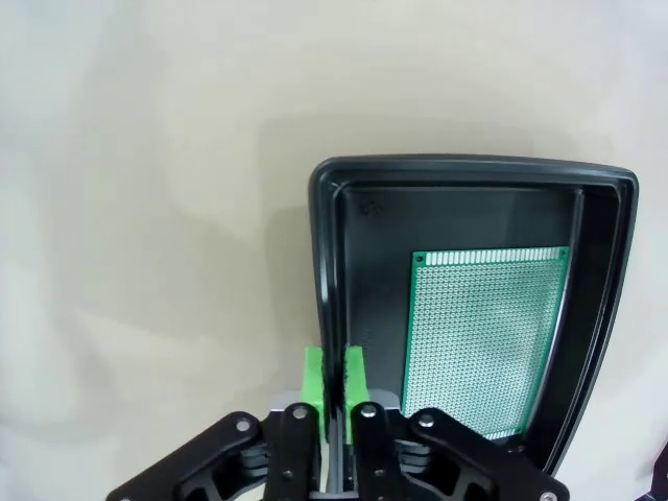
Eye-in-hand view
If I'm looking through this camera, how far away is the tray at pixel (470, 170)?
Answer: 11.5 cm
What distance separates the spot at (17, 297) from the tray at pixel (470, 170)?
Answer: 22.8 cm
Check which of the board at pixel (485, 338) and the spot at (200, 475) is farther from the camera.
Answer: the board at pixel (485, 338)
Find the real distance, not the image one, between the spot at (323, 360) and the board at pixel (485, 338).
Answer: 8.9 cm
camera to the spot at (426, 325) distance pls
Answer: 16.7 cm
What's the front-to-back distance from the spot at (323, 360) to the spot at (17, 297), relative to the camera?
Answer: 2.5 cm
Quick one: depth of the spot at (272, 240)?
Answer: 15.2 cm
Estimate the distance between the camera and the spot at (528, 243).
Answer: 15.7 cm
